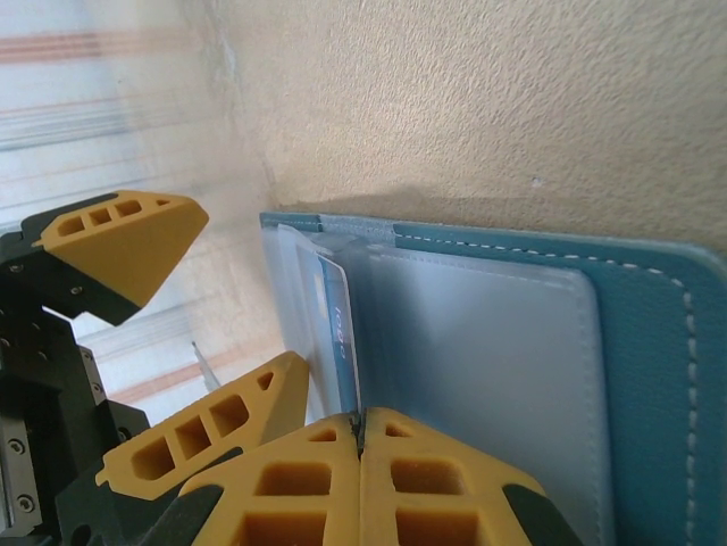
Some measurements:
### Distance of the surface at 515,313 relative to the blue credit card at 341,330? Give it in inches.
about 2.3 inches

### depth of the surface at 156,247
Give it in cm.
about 20.9 centimeters

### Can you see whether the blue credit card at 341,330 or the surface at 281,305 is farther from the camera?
the surface at 281,305

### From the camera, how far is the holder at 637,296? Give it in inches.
about 2.2 inches

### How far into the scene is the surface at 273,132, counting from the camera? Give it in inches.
about 5.8 inches

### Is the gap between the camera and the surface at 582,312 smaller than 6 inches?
yes

